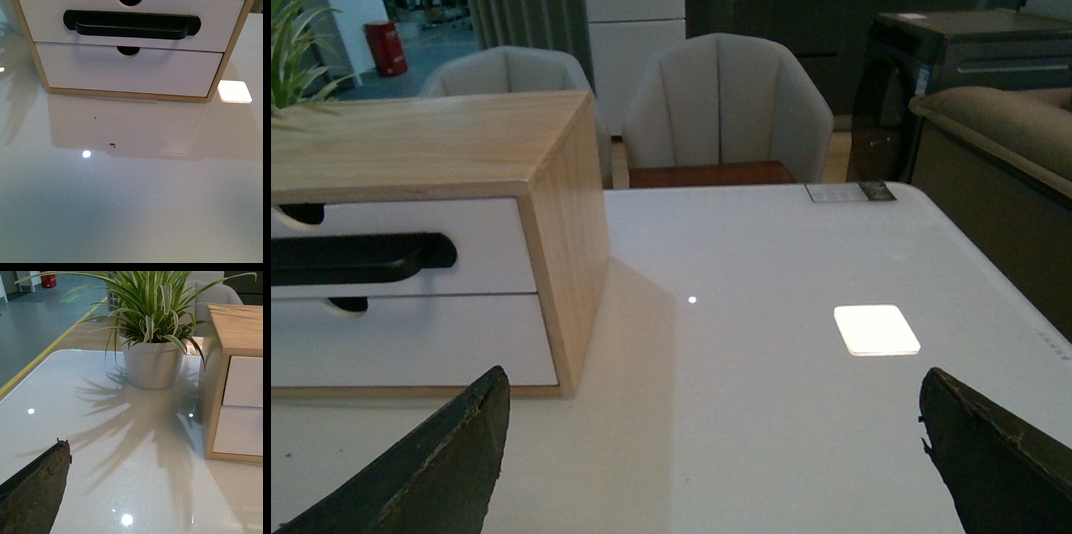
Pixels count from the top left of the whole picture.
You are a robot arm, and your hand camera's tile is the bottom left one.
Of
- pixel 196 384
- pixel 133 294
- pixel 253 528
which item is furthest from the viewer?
pixel 196 384

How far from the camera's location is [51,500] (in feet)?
0.29

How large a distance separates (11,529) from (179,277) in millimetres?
560

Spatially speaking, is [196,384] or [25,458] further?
[196,384]

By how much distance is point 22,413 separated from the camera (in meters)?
0.59

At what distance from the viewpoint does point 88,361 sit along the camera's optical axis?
79.5 cm

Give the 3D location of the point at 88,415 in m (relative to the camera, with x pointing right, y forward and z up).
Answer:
(-0.093, 0.578, -0.027)

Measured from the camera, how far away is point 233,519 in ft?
1.18

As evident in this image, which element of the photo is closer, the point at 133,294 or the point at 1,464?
the point at 1,464

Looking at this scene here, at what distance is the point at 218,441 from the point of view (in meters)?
0.42

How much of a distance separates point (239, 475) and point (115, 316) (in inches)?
16.14

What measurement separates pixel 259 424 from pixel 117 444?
0.825 feet

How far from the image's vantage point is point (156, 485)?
41.4 centimetres

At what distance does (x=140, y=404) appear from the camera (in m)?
0.60

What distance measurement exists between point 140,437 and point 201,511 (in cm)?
18.3

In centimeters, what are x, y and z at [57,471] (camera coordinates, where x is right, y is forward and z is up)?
(-2.5, 9.1, -2.3)

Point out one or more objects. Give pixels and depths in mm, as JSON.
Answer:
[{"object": "potted spider plant", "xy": [151, 361], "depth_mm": 593}, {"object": "drawer", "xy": [250, 383], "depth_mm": 350}]

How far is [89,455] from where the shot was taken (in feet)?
1.56
